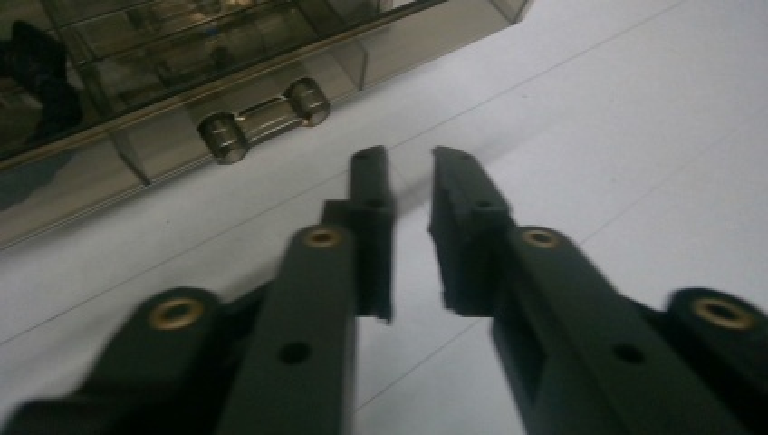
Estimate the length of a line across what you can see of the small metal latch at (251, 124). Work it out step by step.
True span ≈ 3.3 cm
Endpoints: (207, 145), (321, 93)
Span in the image = √((321 - 207)² + (145 - 93)²) = 125 px
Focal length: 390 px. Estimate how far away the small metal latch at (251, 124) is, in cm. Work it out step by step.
Depth = focal length × true span / span in the image = 390 × 3.3 / 125 = 10.3 cm
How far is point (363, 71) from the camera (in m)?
0.124
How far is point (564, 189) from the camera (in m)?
0.203
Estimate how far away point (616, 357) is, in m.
0.053
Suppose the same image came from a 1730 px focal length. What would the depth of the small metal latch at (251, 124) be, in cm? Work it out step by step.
Depth = focal length × true span / span in the image = 1730 × 3.3 / 125 = 45.7 cm
